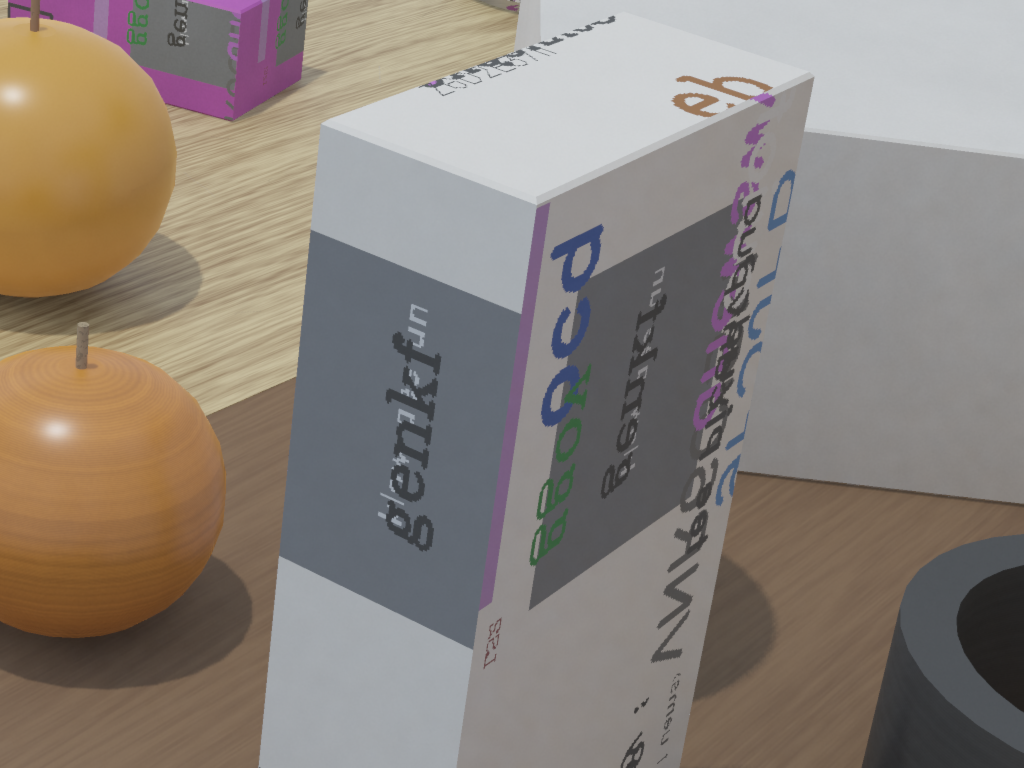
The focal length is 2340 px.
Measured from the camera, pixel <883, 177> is 59.0 centimeters away.
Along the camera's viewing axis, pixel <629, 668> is 42.7 centimeters out.
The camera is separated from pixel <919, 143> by 58.6 centimeters.
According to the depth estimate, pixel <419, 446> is 36.2 centimeters from the camera.
